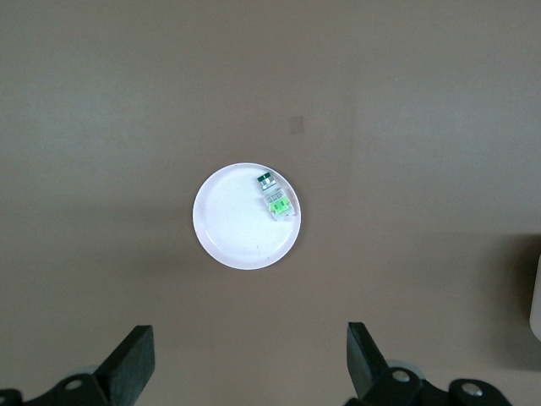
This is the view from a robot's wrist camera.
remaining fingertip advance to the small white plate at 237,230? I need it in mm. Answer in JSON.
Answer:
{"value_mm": 416}
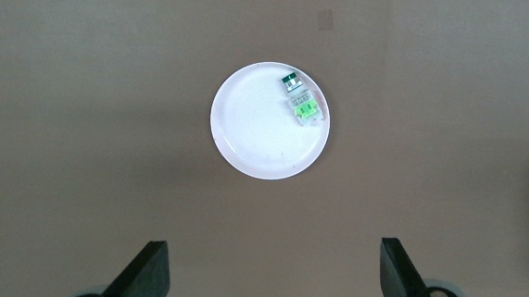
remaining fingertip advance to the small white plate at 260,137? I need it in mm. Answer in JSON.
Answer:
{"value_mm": 412}
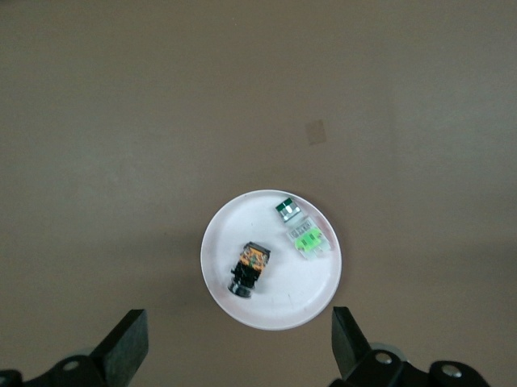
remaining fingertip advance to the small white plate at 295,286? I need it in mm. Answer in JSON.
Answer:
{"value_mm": 249}
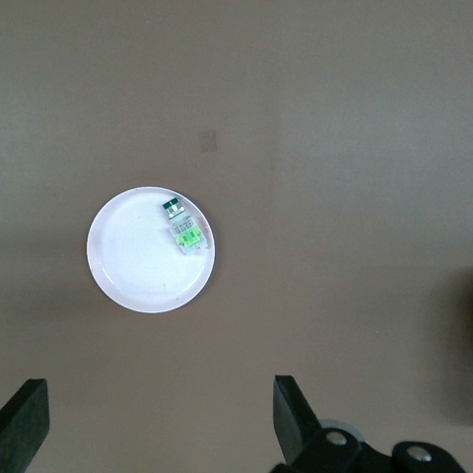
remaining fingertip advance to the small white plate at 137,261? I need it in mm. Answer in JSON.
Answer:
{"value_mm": 407}
